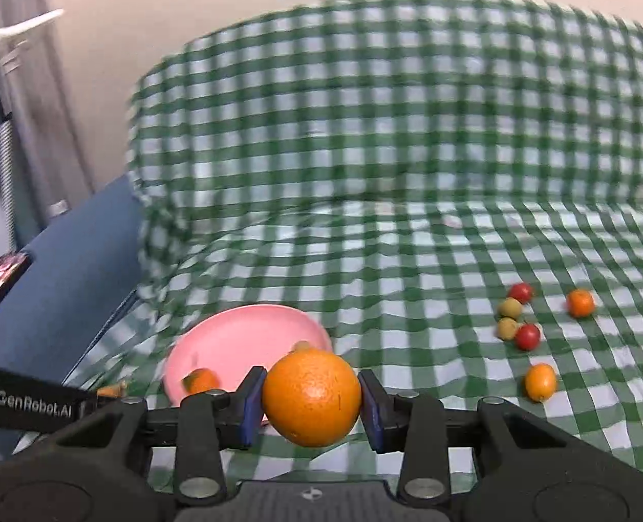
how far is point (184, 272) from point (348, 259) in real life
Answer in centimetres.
29 cm
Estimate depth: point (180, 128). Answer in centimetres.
71 cm
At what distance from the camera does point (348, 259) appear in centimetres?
62 cm
